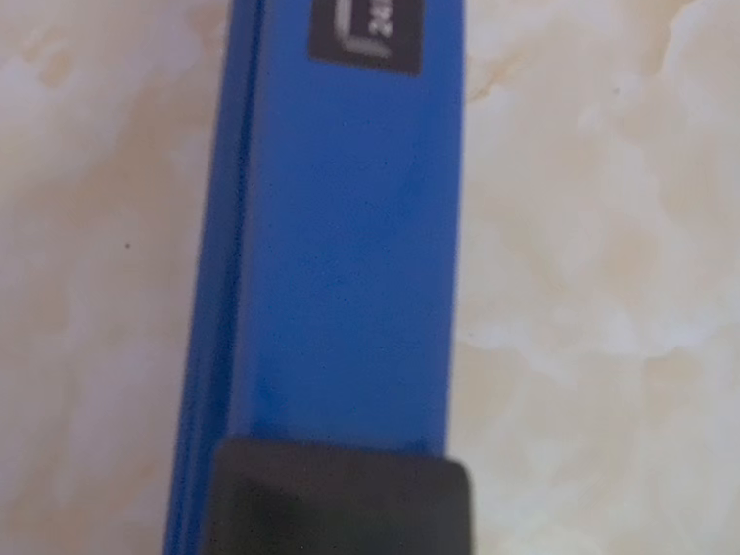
how far is the point at (523, 398) from the point at (368, 359) in real life
6.5 centimeters

How far does the camera sit from the point at (142, 493)?
10.9 centimeters

Any idea how far the point at (575, 268) is from the point at (13, 256)?
10.1 centimeters

From the camera's point of view, is the point at (13, 256) more than 7 centimeters away? (Y/N)
Y

